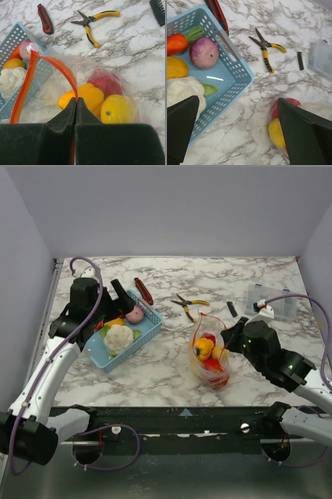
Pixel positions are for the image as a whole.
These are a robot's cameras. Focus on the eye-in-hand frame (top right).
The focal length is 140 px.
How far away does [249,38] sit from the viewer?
441 mm

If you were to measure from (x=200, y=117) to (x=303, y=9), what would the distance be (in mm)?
616

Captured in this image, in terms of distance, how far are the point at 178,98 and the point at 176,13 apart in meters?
0.226

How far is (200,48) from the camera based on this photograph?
290 millimetres

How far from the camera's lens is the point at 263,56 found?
464 millimetres

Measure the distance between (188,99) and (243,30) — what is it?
358 millimetres

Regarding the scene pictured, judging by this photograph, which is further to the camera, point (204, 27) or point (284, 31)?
point (284, 31)

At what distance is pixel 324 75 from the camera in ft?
2.057

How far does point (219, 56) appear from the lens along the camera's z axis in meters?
0.370

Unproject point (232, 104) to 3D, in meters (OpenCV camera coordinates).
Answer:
(-0.051, 0.067, 0.396)

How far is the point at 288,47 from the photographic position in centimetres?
54.0

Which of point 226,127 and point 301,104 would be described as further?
point 301,104

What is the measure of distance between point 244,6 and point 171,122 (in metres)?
0.444

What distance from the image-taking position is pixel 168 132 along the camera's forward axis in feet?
0.288

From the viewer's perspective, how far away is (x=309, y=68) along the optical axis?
604mm

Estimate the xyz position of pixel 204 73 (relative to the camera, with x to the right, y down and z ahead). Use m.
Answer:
(-0.120, -0.024, 0.354)

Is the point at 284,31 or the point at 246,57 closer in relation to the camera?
the point at 246,57

